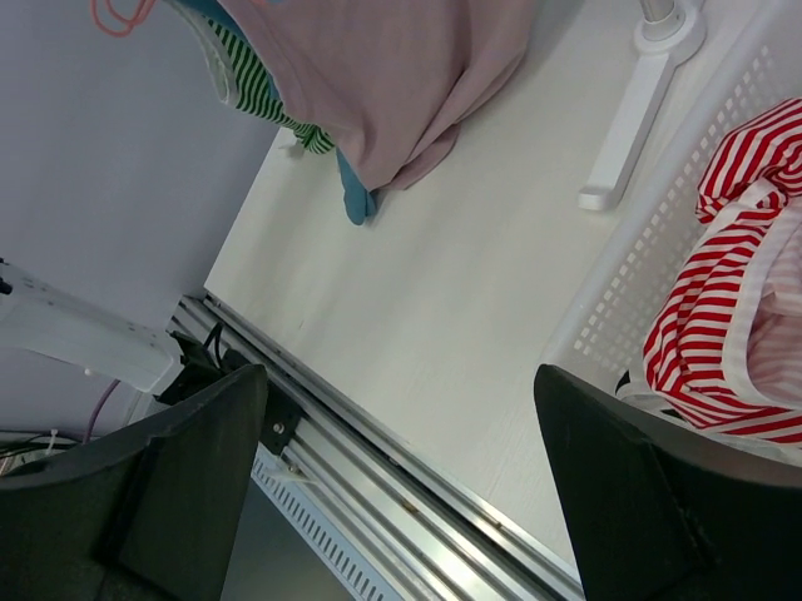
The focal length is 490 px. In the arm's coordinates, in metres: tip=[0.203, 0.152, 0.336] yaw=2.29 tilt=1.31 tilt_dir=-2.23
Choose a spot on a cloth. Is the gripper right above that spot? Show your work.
Cloth: at (722, 357)
Going straight down, the gripper lands at: (637, 449)
Offset right in the image ≈ 0.077 m
Offset up in the image ≈ 0.035 m
Image right, in the arm's axes = (cos(yaw), sin(yaw)) = (cos(2.29), sin(2.29)) = (-0.659, 0.752)
Image up, in the arm's axes = (-sin(yaw), cos(yaw)) = (-0.752, -0.659)
Move = offset right × image right + offset up × image up = 0.077 × (-0.659, 0.752) + 0.035 × (-0.752, -0.659) = (-0.077, 0.035) m
Target = tip + move = (0.203, 0.152) + (-0.077, 0.035) = (0.126, 0.187) m
Length of the move = √((-0.077)² + 0.035²) = 0.085 m
Lined up (within 0.02 m)? 0.085 ≥ 0.02, so no
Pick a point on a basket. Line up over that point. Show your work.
Basket: at (599, 334)
Going straight down, the gripper lands at: (637, 449)
Offset right in the image ≈ 0.002 m
Offset up in the image ≈ 0.077 m
Image right, in the arm's axes = (cos(yaw), sin(yaw)) = (cos(2.29), sin(2.29)) = (-0.659, 0.752)
Image up, in the arm's axes = (-sin(yaw), cos(yaw)) = (-0.752, -0.659)
Move = offset right × image right + offset up × image up = 0.002 × (-0.659, 0.752) + 0.077 × (-0.752, -0.659) = (-0.059, -0.049) m
Target = tip + move = (0.203, 0.152) + (-0.059, -0.049) = (0.144, 0.103) m
Length of the move = √((-0.059)² + (-0.049)²) = 0.077 m
Already lined up (within 0.02 m)? 0.077 ≥ 0.02, so no
